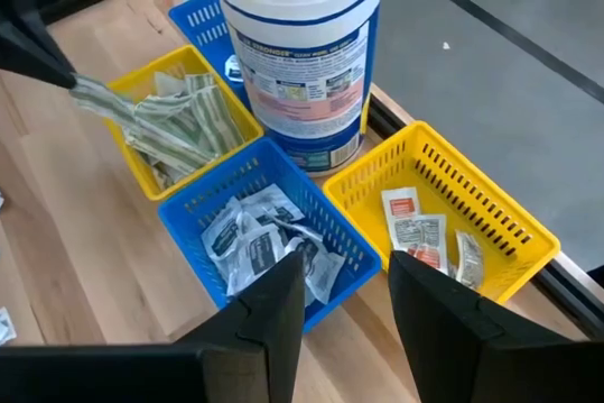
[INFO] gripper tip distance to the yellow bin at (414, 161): 26.0 cm.
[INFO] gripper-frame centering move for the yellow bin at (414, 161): Right: 8.3 cm; down: 3.0 cm.
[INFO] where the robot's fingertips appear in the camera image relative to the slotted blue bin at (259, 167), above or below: Below.
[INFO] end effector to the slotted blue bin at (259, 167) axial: 22.8 cm.
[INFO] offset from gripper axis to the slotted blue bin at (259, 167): Left: 6.4 cm; down: 3.2 cm.
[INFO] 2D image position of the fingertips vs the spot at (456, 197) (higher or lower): Lower.
